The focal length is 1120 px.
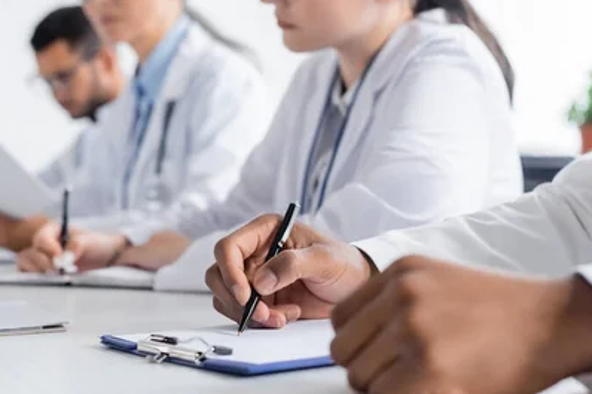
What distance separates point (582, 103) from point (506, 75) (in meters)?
1.33

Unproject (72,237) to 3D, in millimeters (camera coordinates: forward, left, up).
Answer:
(1997, 397, -71)

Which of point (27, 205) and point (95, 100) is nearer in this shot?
point (27, 205)

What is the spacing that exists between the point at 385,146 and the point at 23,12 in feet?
9.90

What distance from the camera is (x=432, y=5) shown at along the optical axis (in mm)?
2117

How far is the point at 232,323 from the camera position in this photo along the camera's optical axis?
1.18m

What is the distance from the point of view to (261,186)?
7.33 ft

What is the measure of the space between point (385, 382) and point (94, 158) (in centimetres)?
258

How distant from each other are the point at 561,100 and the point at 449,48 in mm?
2202

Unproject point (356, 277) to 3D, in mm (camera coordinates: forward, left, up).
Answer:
(1136, -61, -81)

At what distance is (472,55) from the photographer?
74.9 inches

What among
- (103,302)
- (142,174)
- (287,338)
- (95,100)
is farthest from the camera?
(95,100)

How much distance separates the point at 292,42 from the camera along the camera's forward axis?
2.00 metres

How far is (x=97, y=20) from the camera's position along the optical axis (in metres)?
2.93

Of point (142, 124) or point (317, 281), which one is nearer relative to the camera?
point (317, 281)

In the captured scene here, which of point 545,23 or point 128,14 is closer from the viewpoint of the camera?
point 128,14

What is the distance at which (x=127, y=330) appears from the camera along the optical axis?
1.20m

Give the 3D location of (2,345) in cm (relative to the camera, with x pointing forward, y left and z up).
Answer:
(107, 28, -14)

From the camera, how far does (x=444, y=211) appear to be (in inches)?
69.3

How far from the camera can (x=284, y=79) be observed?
4.86 m

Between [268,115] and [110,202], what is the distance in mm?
602

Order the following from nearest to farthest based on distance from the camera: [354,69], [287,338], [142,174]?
[287,338] → [354,69] → [142,174]

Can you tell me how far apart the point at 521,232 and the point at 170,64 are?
1762 mm
